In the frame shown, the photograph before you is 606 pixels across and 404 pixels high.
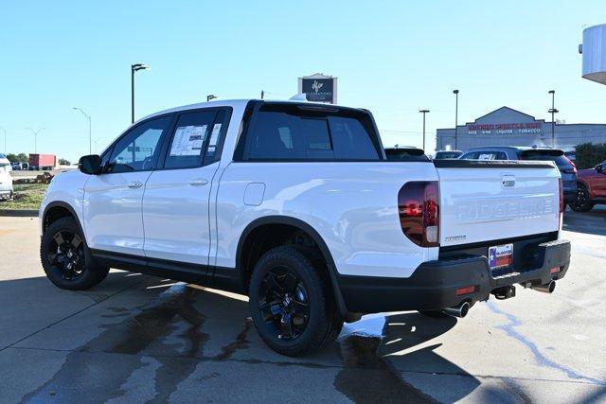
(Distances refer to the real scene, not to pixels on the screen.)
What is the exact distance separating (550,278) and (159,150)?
3608 mm

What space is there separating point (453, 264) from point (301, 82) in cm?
3252

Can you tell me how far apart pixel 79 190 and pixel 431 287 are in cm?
418

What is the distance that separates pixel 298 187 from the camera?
421cm

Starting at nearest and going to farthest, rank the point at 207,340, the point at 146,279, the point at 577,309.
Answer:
1. the point at 207,340
2. the point at 577,309
3. the point at 146,279

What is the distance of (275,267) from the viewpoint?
444 cm

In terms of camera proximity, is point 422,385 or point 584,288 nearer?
point 422,385

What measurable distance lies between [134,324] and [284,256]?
1.86m

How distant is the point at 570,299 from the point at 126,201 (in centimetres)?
484

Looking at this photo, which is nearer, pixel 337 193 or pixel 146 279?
pixel 337 193

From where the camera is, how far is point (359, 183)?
12.8 feet

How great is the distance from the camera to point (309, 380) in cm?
401

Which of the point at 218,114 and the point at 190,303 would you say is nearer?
the point at 218,114

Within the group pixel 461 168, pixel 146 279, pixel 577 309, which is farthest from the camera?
pixel 146 279

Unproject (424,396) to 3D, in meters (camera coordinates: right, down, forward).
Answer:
(0.78, 1.26, 3.77)

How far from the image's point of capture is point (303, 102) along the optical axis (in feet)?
17.2

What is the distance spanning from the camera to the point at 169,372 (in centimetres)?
413

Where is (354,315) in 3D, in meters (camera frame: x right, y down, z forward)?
(0.37, 0.81, 4.17)

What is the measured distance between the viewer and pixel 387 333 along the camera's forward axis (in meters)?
5.14

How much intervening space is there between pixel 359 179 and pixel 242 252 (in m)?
1.27

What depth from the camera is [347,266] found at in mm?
3965

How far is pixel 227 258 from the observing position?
475 cm

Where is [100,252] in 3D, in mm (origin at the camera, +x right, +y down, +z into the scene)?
(-2082, 517, 6023)
